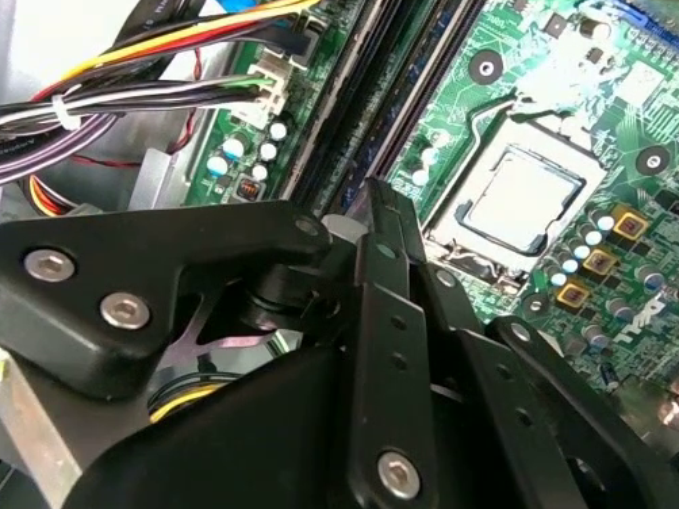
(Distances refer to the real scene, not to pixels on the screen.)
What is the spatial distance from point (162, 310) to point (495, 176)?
15.6 cm

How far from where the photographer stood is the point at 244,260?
0.102 m

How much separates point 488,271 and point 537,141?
0.058 metres

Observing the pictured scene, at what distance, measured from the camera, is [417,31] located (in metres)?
0.180

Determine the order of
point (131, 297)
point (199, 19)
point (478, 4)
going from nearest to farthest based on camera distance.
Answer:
point (131, 297)
point (199, 19)
point (478, 4)

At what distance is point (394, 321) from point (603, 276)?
0.544ft

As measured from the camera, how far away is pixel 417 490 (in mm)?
64

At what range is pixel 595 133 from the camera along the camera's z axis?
198 millimetres

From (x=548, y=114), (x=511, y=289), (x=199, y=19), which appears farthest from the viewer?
(x=511, y=289)

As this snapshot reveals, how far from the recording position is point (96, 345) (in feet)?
0.223

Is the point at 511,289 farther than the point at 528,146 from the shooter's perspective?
Yes

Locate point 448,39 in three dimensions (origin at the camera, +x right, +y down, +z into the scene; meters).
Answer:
(0.036, -0.072, 0.178)

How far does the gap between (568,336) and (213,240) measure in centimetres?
19.5

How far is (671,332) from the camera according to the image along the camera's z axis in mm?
240

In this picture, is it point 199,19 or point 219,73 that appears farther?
point 219,73

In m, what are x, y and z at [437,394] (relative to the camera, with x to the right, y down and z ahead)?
(0.017, 0.025, 0.095)

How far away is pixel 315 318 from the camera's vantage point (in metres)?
0.113

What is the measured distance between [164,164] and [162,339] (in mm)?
158

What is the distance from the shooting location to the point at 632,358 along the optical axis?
0.248m

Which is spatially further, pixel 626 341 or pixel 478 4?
pixel 626 341

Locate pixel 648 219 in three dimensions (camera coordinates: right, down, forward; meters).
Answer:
(0.123, -0.014, 0.211)

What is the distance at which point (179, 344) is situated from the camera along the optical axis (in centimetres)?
9.8

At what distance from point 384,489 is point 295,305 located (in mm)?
56
